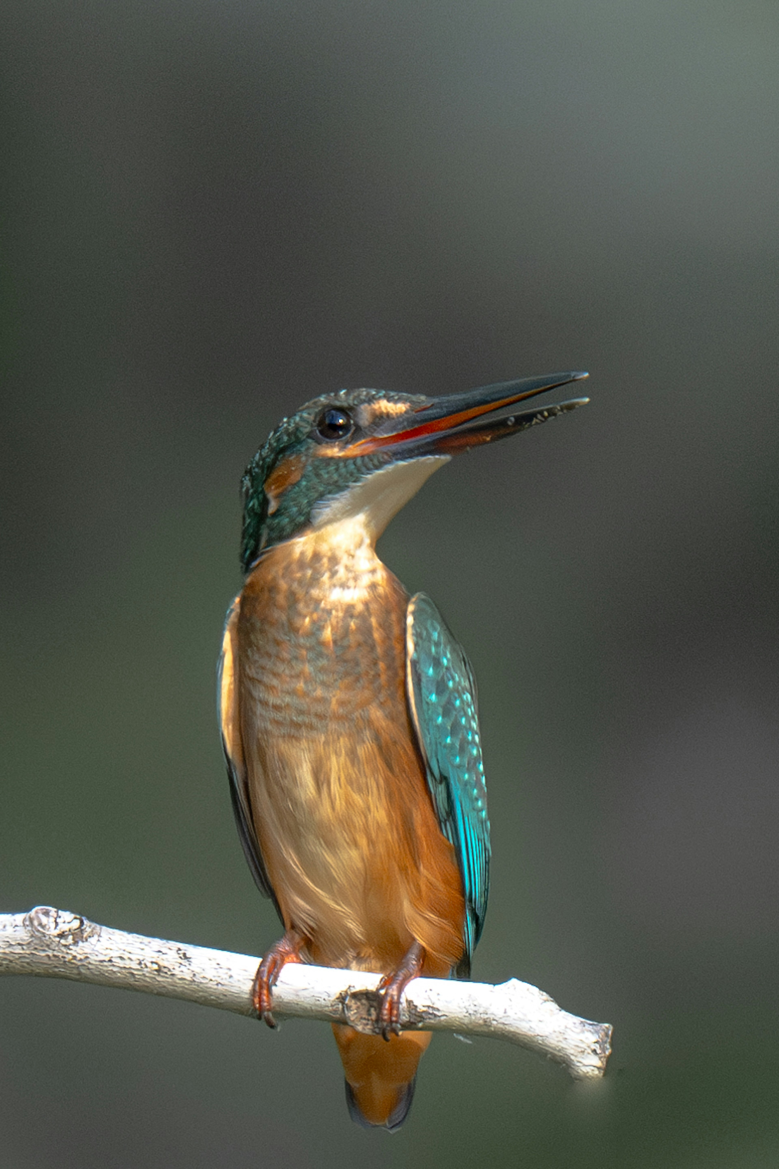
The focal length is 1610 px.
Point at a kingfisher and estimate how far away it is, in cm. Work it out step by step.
Position in the image: (359, 712)
Endpoints: (359, 391), (365, 1121)
Size in pixels = sqrt((365 - 359)**2 + (1121 - 391)**2) = 730 px
Real size ~ 12.8 cm
Distance = focal length * real size / size in pixels = 1610 * 12.8 / 730 = 28.2 cm
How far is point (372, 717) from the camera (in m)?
0.28
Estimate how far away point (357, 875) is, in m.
0.29
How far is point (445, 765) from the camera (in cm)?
28.6
